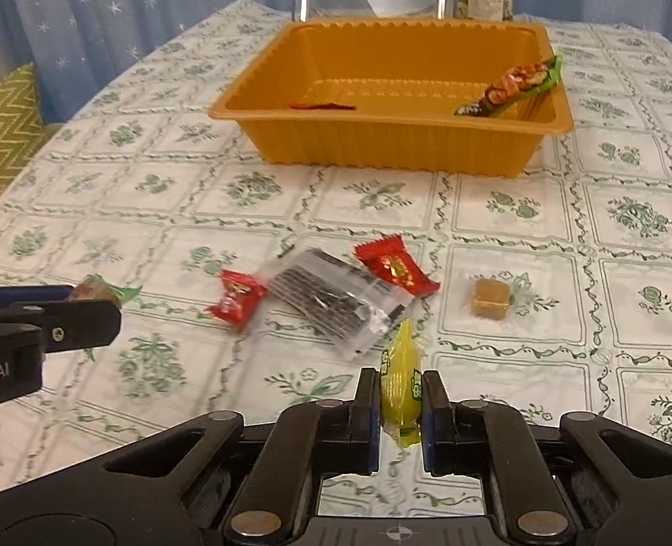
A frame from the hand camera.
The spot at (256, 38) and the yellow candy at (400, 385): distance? Roughly 68.8 cm
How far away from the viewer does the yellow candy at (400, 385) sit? Roughly 12.0 cm
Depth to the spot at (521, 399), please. Roughly 22.6 cm
